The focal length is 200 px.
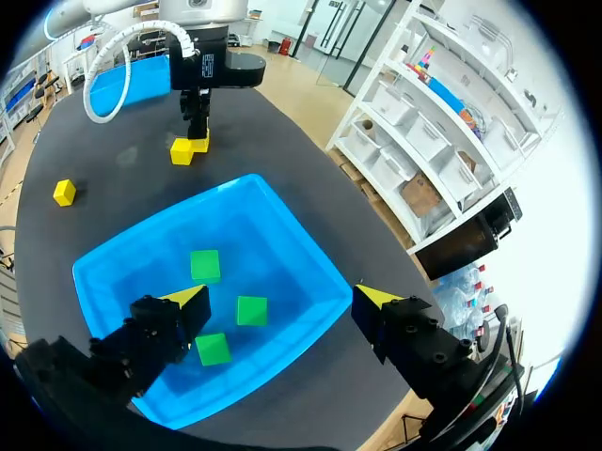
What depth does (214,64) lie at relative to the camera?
14.8cm

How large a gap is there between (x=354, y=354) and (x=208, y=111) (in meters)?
0.368

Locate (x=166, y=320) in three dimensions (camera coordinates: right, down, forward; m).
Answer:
(-0.049, 0.040, 0.060)

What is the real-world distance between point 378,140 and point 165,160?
1.420 metres

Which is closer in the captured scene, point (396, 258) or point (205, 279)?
point (205, 279)

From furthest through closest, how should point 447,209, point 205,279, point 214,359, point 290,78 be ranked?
point 290,78, point 447,209, point 205,279, point 214,359

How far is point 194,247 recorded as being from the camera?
0.219 metres

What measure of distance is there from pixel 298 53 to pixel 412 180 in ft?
10.663

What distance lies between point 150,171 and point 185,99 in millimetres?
137

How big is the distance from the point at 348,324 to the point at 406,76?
1.280 meters

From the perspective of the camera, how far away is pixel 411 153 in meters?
1.016

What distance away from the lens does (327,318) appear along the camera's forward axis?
16.6 centimetres

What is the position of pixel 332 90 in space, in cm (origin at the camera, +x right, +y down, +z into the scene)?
(63.0, -192.3, 246.3)

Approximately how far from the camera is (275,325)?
207mm

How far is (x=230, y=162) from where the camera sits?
0.990 ft

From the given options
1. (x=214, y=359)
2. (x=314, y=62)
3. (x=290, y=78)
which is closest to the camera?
(x=214, y=359)

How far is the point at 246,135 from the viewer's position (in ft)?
1.130

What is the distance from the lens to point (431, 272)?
132.7 centimetres

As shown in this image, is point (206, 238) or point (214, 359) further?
point (206, 238)

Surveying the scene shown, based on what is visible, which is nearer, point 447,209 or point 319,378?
point 319,378

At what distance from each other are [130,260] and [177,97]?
1.324 ft

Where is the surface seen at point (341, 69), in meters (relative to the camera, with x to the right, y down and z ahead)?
(0.823, -2.387, 2.426)

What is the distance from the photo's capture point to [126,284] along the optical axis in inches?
6.60
